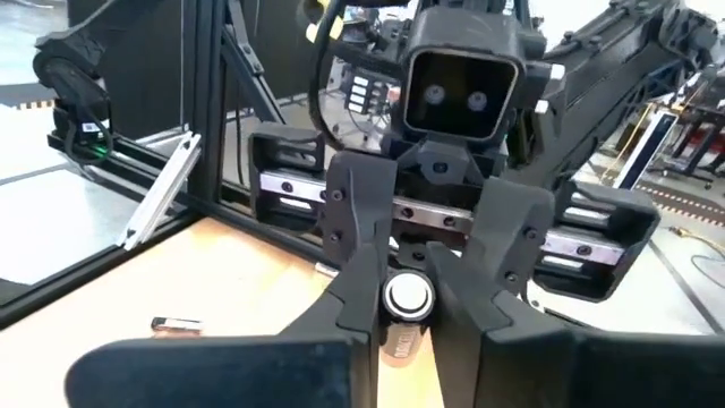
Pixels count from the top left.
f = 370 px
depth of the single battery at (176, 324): 12.3 in
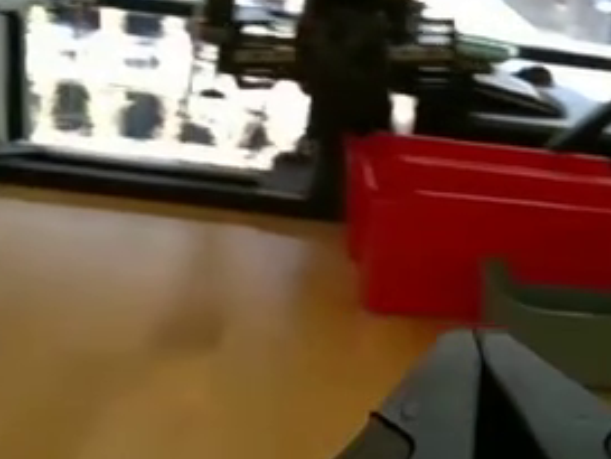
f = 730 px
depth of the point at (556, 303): 20.8 in
